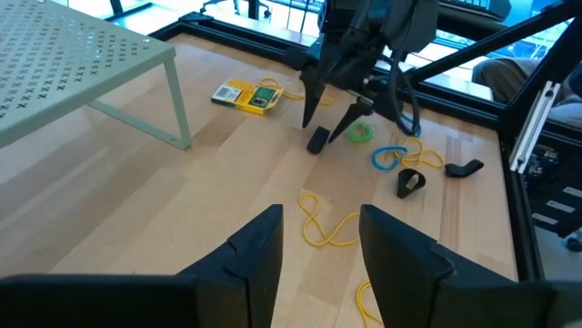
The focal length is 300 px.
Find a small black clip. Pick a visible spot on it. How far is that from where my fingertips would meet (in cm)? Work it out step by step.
Where the fingertips would meet: at (320, 218), depth ≈ 11.0 cm
Small black clip: at (405, 189), depth ≈ 40.9 cm
Ahead = object depth - fingertip depth = 40.9 - 11.0 = 29.9 cm
Right of the fingertips ≈ 14.5 cm
Down from the fingertips ≈ 1.3 cm
Distance = √(ahead² + right² + down²) = √(29.9² + 14.5² + 1.3²) = 33.3 cm
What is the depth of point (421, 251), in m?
0.070
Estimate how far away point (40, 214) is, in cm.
33.4
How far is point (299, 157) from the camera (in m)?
0.449
